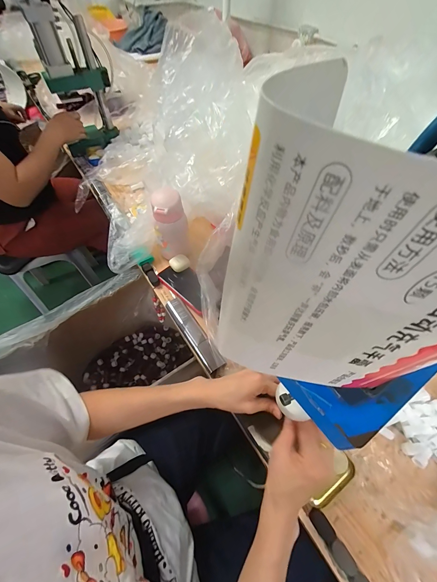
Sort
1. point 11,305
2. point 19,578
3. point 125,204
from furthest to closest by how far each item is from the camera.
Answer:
1. point 11,305
2. point 125,204
3. point 19,578

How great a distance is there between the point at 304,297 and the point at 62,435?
0.387 m

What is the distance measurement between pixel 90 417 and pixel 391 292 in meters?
0.437

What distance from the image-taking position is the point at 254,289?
9.8cm

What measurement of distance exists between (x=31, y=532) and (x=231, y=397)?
0.252m

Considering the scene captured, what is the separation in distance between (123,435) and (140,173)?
729 mm

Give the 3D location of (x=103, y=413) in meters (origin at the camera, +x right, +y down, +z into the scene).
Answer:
(-0.175, 0.189, 0.385)

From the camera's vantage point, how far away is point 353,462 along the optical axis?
0.408 metres

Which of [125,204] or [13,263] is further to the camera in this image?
[13,263]

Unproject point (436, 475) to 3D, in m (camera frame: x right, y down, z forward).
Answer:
(0.340, 0.288, 0.388)

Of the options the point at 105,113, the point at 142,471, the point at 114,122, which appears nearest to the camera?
the point at 142,471

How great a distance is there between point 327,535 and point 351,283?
453 mm

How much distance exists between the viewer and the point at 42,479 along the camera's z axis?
0.230 metres

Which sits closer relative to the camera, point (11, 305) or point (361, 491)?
point (361, 491)

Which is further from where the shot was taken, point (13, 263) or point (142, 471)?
point (13, 263)

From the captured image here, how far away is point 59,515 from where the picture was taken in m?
0.213

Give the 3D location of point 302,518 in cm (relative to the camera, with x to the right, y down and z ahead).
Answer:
(12.5, 34.1, 36.9)

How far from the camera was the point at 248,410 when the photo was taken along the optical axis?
0.382 m

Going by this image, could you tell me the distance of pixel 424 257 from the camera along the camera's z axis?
6.4cm

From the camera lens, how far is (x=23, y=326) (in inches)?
25.65

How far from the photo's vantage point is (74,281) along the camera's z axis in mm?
1481

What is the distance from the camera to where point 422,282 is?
2.74 inches

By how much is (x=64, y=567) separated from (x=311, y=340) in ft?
0.857
